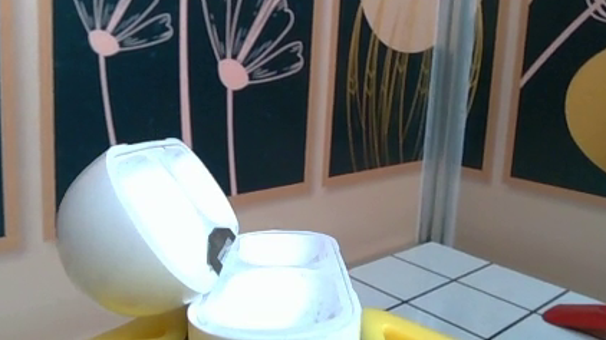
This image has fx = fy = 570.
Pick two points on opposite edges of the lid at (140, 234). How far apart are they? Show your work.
Real size ~ 2.6 cm
Edge pixels: (77, 285), (212, 177)
Size in pixels = sqrt((212 - 77)**2 + (285 - 177)**2) = 173 px
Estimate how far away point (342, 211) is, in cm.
76.1
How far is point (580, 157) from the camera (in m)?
0.730
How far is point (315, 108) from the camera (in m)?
0.697
